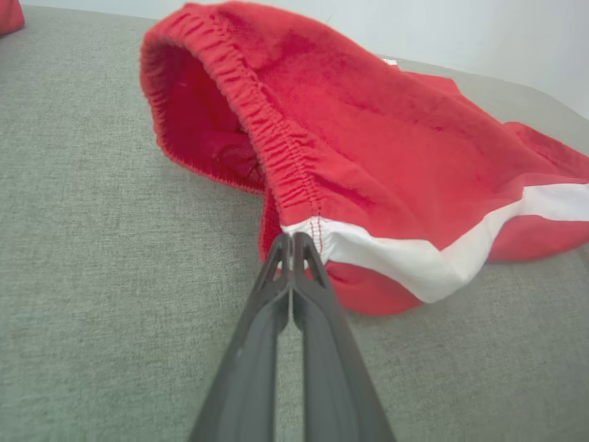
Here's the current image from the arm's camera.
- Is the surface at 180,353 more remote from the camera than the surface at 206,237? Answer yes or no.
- no
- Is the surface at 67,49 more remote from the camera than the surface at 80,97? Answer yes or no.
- yes
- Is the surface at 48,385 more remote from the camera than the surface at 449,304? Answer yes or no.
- no
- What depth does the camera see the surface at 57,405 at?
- roughly 3.9 inches
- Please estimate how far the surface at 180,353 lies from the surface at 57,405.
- roughly 1.8 inches
